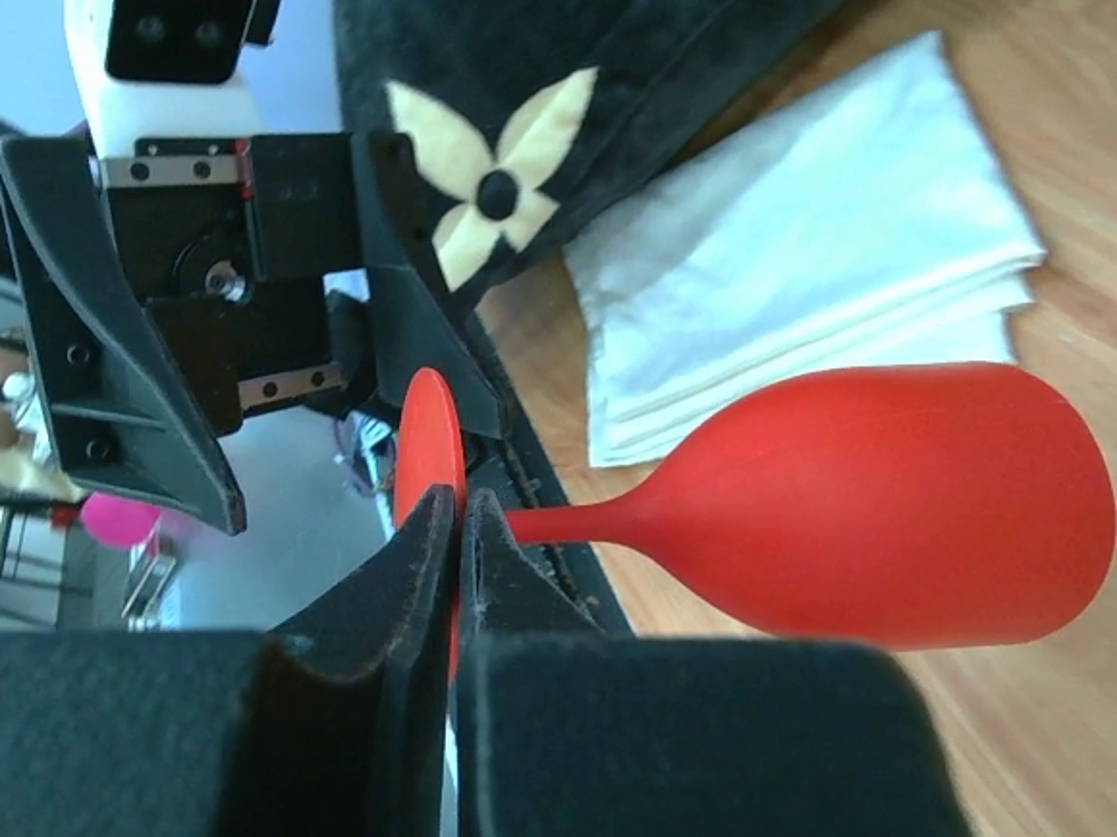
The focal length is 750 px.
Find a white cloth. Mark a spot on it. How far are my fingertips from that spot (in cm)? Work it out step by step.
Where the fingertips would meet: pixel (461, 505), depth ≈ 14.9 cm
White cloth: pixel (853, 232), depth ≈ 39.0 cm
Ahead = object depth − fingertip depth = 39.0 − 14.9 = 24.1 cm
Right of the fingertips ≈ 19.5 cm
Down from the fingertips ≈ -11.0 cm
Distance = √(ahead² + right² + down²) = √(24.1² + 19.5² + (-11.0)²) = 32.9 cm
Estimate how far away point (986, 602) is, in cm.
17.3
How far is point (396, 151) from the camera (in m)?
0.27
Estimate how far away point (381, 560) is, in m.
0.10
